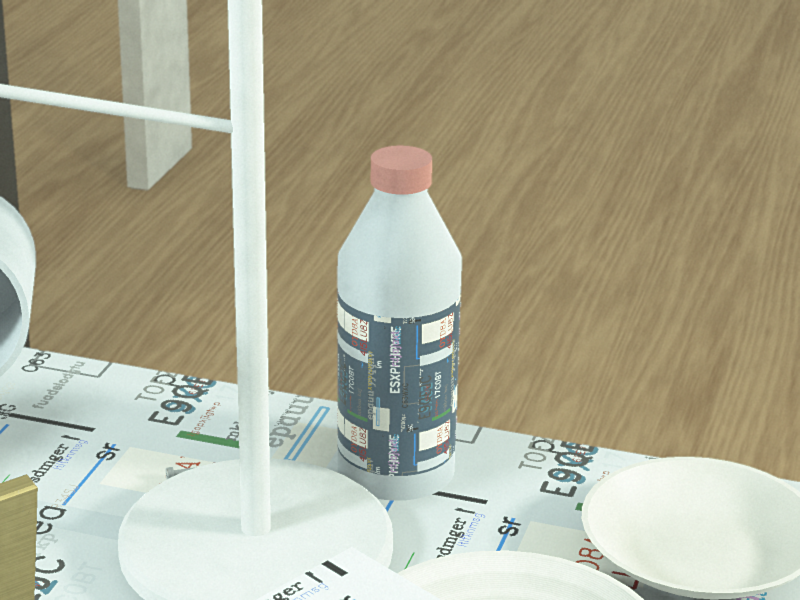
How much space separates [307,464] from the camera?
3.380 feet

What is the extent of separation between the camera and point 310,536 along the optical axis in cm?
97.2

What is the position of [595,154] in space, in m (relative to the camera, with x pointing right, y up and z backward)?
(0.292, 0.217, -2.964)

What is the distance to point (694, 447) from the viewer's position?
7.314 feet

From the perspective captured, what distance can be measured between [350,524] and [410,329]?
0.101 meters

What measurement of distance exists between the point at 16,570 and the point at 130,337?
174.3 cm

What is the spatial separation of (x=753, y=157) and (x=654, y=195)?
0.218 meters

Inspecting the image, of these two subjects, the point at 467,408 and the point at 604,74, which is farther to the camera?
the point at 604,74

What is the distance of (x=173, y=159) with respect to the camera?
2.889 meters

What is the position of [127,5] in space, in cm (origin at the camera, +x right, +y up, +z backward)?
(-37.0, 40.0, -269.5)

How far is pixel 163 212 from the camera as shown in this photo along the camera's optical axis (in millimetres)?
2759

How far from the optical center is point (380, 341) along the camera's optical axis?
0.985 meters

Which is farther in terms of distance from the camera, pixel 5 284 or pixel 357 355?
pixel 357 355

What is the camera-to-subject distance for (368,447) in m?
1.016

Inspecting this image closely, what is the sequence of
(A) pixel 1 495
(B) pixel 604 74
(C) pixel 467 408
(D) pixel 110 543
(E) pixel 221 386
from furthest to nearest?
(B) pixel 604 74
(C) pixel 467 408
(E) pixel 221 386
(D) pixel 110 543
(A) pixel 1 495

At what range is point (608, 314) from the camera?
2.510m

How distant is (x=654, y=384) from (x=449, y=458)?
134.8cm
